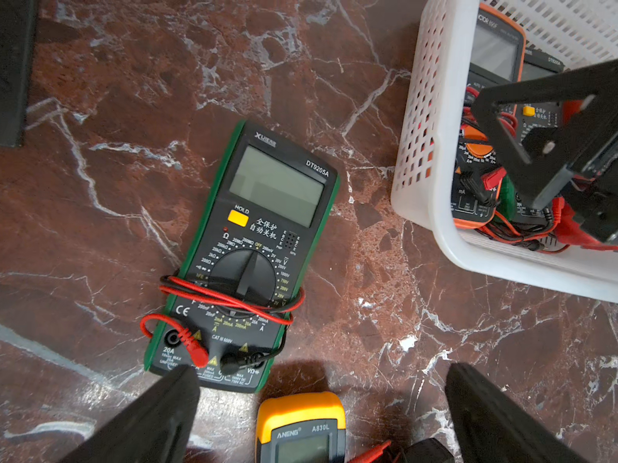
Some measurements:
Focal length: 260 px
**Question:** Of the green multimeter @ (275, 187) or the orange multimeter @ (499, 39), which one would someone be wrong to call the one on the right in this photo?
**Answer:** the green multimeter

**Question:** Would a rule saying the gripper must be to the left of the orange multimeter @ (499, 39), in the camera's view, be satisfied?
**Answer:** yes

**Question:** Scanning this photo from top to bottom, which of the green multimeter @ (275, 187) or the orange multimeter @ (499, 39) do you reach last?
**Answer:** the green multimeter

